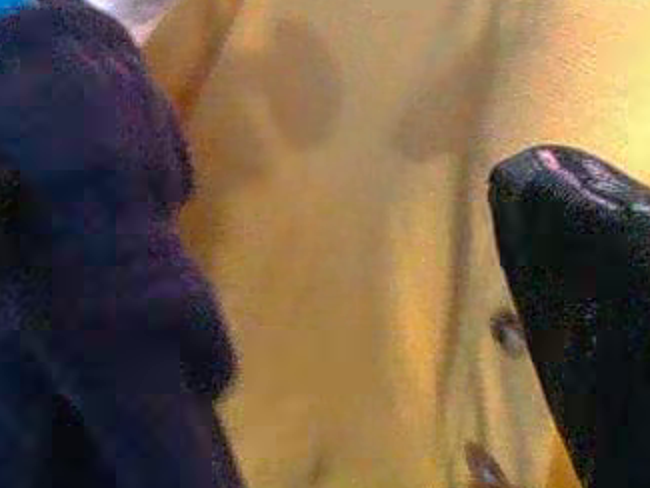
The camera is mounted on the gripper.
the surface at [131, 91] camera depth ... 4 in
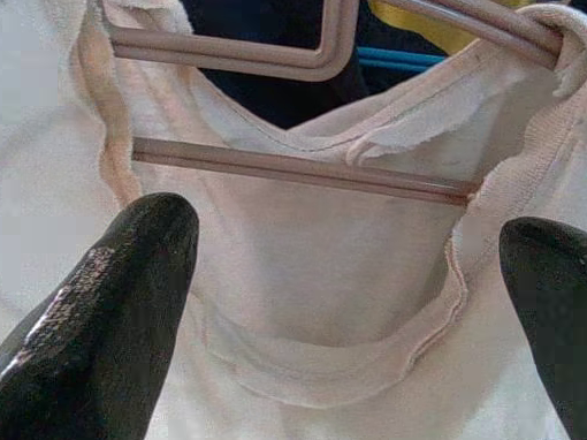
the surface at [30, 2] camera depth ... 6 in
